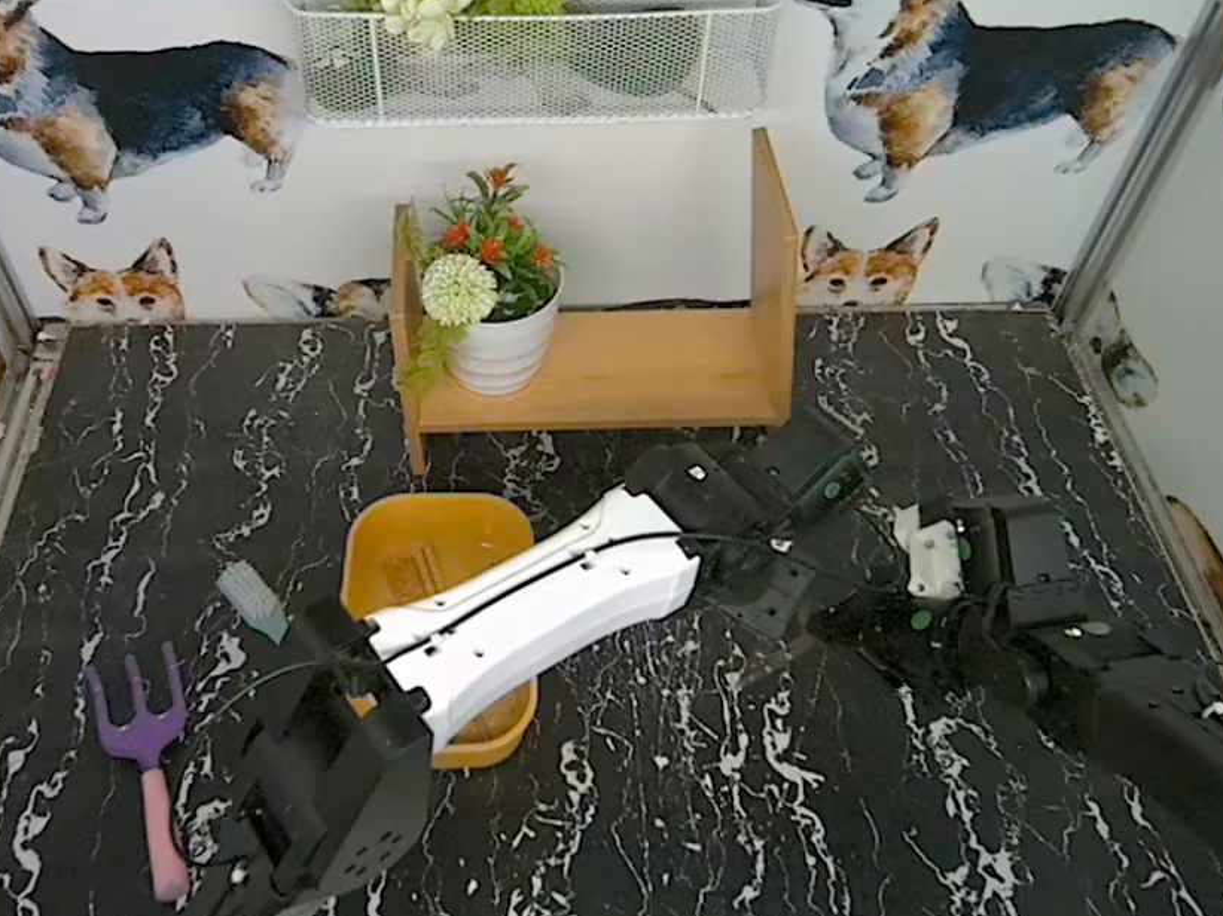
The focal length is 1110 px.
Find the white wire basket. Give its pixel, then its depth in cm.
(652, 24), 86.2 cm
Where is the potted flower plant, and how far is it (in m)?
(490, 277), 0.960 m
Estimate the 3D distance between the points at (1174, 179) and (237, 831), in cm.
106.7
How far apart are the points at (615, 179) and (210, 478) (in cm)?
50.7
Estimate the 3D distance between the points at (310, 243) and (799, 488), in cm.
69.6
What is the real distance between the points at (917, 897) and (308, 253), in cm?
83.1
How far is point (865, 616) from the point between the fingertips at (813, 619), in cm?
11.0
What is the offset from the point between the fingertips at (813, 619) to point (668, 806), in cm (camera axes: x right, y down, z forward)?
-11.5, 15.2, 0.5
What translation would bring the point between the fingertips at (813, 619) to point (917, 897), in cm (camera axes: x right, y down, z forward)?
6.8, 20.5, -4.1
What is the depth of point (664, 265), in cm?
121.8
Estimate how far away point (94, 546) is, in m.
1.058
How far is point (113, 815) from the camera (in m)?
0.891
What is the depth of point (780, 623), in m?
0.764
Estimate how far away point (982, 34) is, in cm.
102.4
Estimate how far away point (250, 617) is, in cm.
99.8
